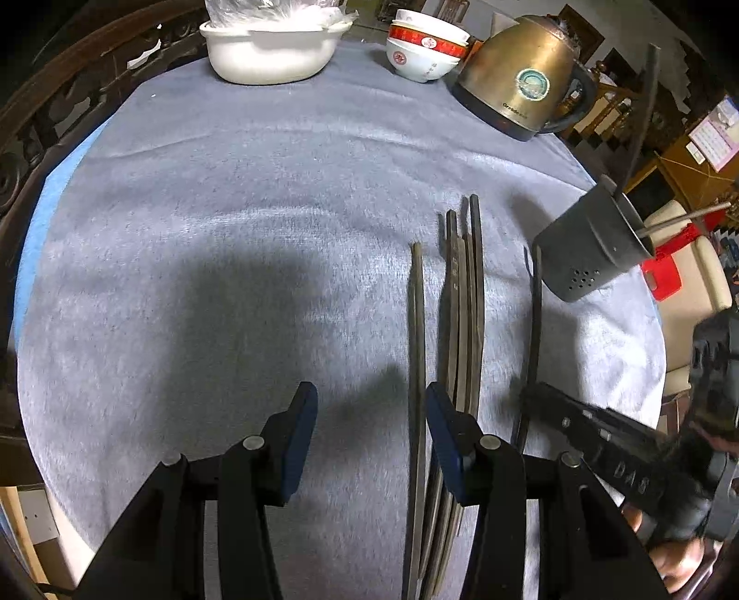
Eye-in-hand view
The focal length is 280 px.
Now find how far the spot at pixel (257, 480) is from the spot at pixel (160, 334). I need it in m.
Roughly 0.109 metres in a straight line.
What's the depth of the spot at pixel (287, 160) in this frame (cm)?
Its depth is about 18.6 centimetres.
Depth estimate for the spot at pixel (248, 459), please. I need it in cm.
Maybe 6.5 centimetres.
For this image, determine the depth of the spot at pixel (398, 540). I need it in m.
Depth: 0.119 metres.
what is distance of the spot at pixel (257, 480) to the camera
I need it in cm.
I'd estimate 6.1 centimetres.
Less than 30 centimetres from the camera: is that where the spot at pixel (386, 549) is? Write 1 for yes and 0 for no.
1
